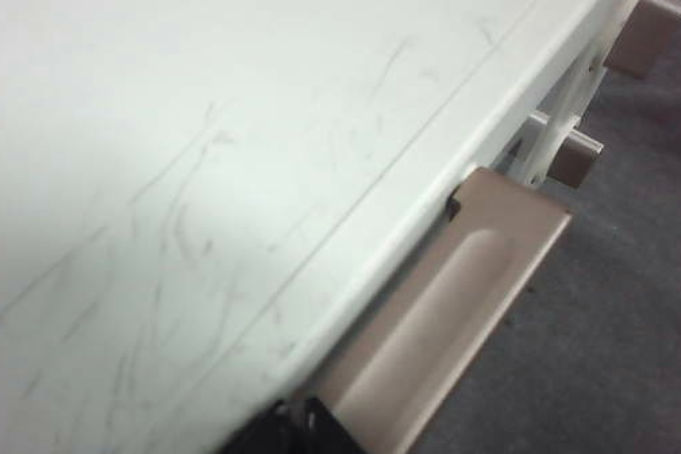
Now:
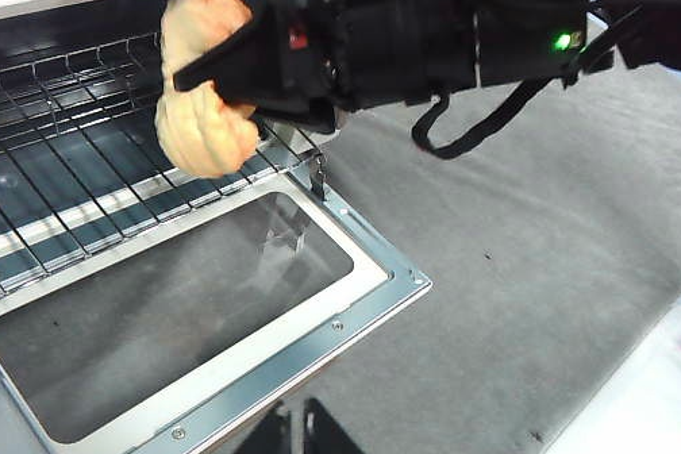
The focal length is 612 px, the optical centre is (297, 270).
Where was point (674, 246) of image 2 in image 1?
out of view
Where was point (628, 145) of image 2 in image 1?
out of view
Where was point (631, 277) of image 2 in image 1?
out of view
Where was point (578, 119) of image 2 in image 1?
out of view
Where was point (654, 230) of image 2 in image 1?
out of view
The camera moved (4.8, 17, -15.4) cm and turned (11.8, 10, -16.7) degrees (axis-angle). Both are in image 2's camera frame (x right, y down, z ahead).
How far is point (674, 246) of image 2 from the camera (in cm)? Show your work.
In image 1: out of view, so can't triangulate
Estimated depth: about 59.4 cm
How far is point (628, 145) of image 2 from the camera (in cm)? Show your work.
In image 1: out of view, so can't triangulate
Estimated depth: about 68.6 cm
